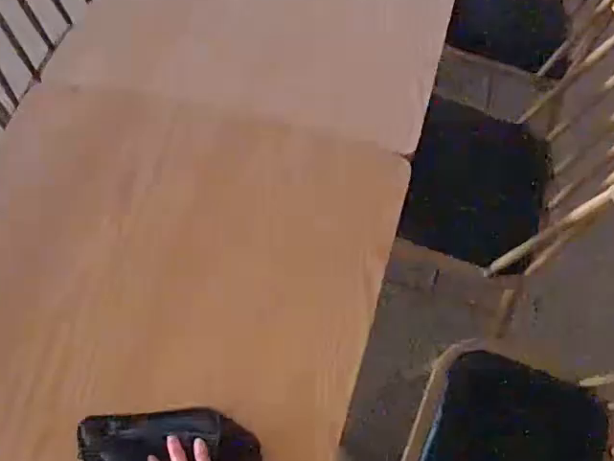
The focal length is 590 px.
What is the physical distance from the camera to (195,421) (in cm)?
63.2

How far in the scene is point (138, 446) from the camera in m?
0.611

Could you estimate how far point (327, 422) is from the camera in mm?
634

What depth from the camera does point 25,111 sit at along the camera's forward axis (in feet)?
3.404
